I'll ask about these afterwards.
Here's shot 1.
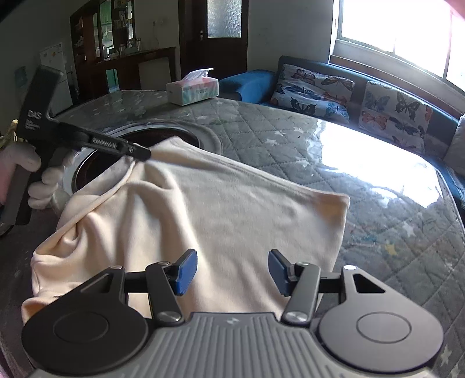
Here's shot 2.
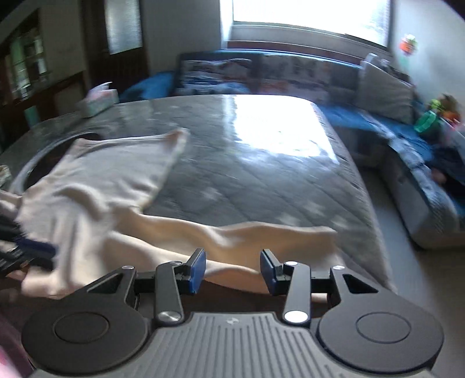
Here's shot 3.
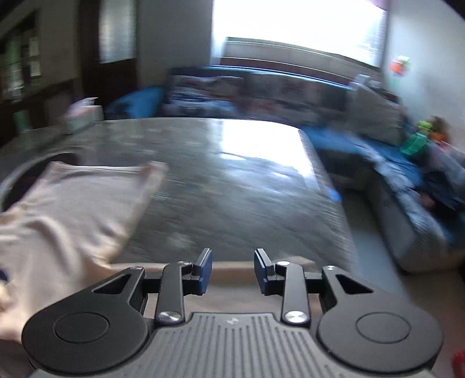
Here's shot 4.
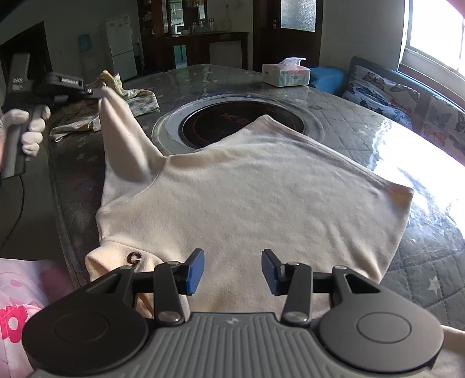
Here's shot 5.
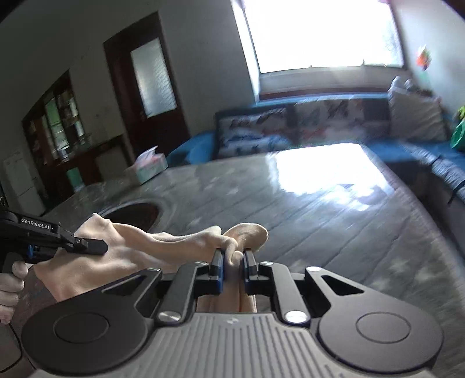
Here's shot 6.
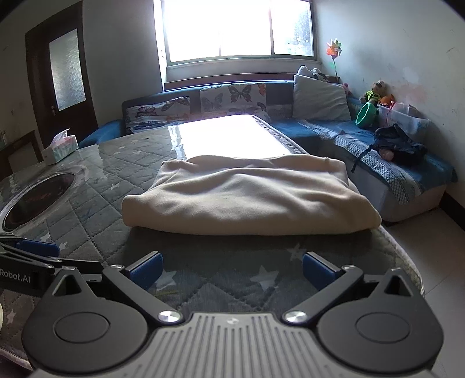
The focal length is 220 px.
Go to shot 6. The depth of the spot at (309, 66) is 245.4 centimeters.
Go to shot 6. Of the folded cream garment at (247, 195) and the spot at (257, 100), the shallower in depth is the folded cream garment at (247, 195).
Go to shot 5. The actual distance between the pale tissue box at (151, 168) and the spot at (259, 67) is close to 239.2 centimeters.
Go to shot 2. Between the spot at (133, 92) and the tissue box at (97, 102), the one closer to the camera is the tissue box at (97, 102).
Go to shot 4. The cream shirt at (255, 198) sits 24.0 centimeters from the camera.
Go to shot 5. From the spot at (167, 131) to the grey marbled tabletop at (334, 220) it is 255.1 centimeters.
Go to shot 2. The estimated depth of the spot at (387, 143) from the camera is 117.9 centimeters.
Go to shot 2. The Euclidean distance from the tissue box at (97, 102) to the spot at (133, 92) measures 86.6 centimeters.
